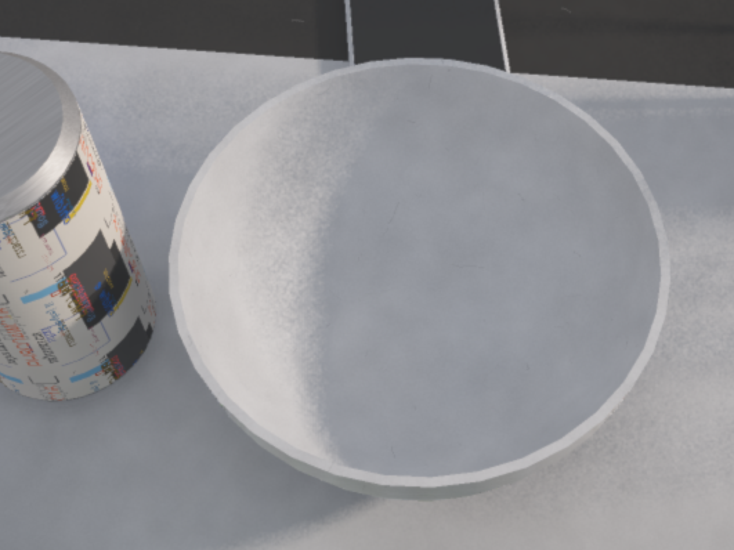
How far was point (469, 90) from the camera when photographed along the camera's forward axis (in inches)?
16.02

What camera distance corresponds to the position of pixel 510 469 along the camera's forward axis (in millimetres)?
322

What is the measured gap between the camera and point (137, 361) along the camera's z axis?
0.418 meters

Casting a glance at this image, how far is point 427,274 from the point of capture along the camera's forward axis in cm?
43.3

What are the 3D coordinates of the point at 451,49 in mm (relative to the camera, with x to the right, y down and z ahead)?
(37, -98, 486)

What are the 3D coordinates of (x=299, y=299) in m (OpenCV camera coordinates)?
(-0.025, 0.009, 0.423)

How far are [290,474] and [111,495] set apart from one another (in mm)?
63

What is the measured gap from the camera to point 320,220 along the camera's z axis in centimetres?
42.9

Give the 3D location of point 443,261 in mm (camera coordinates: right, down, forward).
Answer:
(30, -5, 435)

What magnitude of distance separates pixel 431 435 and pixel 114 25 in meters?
0.246

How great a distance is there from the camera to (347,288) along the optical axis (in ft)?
1.412

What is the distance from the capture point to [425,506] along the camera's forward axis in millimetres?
391

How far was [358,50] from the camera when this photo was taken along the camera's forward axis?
487 millimetres

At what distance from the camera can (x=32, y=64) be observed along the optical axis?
0.338 m
